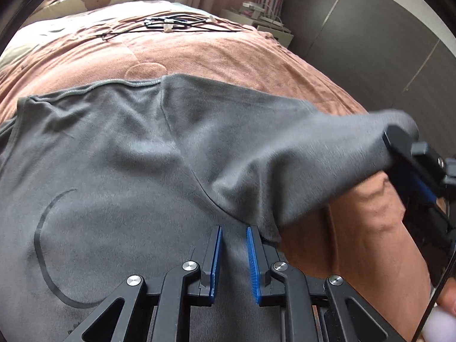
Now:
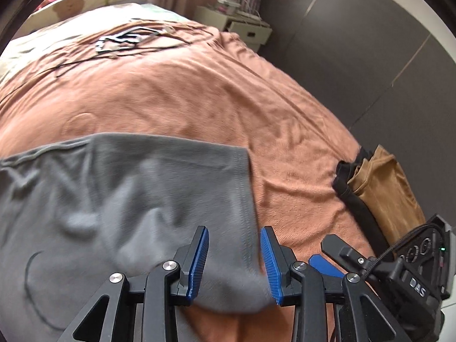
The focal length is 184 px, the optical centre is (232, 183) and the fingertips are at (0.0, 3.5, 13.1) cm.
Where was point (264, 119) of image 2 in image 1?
[318, 97]
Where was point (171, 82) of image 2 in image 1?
[237, 52]
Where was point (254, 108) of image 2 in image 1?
[309, 86]
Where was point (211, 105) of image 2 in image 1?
[276, 77]
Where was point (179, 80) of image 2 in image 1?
[245, 52]
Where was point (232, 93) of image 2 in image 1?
[291, 71]
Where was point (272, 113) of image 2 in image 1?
[322, 94]
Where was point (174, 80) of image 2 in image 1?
[240, 51]
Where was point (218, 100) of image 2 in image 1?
[281, 74]
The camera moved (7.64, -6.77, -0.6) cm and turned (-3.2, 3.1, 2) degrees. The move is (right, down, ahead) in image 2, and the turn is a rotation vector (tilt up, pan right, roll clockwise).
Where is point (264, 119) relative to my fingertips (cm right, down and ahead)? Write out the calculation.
Match in image 1: (318, 97)
Lens distortion: too large to triangulate
Estimated depth ≈ 26.7 cm
Right of the camera ≈ 4.9 cm
Down from the camera ≈ -9.8 cm
From the fingertips = (right, down, depth) − fingertips = (4.9, -9.8, 26.7) − (0.0, 3.5, 13.1) = (4.9, -13.3, 13.6) cm
Between the fingers? no
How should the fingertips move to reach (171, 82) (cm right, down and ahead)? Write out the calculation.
Match in image 1: (237, 52)
Lens distortion: too large to triangulate
Estimated depth ≈ 22.3 cm
Right of the camera ≈ -8.8 cm
Down from the camera ≈ -14.5 cm
From the fingertips = (right, down, depth) − fingertips = (-8.8, -14.5, 22.3) − (0.0, 3.5, 13.1) = (-8.8, -18.0, 9.2) cm
Between the fingers? no
